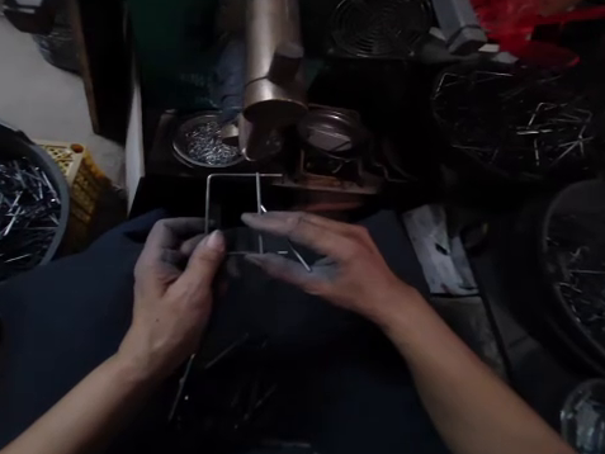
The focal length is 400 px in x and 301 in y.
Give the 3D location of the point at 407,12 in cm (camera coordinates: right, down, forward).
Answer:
(14.7, -37.9, 46.7)

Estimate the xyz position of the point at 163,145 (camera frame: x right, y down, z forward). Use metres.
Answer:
(-0.305, -0.230, 0.828)

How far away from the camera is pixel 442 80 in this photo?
738 millimetres

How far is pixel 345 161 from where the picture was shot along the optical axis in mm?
879

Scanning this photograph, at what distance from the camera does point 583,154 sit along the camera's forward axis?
2.450 feet

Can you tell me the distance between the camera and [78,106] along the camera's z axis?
3.339 feet

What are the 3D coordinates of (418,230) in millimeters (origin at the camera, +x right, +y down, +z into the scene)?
(247, 3, 899)

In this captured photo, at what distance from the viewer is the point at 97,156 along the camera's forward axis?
100.0 cm

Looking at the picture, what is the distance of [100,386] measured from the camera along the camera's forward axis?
30.9 cm

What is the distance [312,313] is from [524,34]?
0.801m

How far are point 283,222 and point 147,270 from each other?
111mm

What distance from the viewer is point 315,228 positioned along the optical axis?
1.058 ft

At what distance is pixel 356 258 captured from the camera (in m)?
0.323

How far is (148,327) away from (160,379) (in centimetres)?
5.1

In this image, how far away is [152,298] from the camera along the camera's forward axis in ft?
1.006

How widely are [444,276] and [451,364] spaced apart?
1.701 feet

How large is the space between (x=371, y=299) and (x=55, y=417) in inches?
9.24
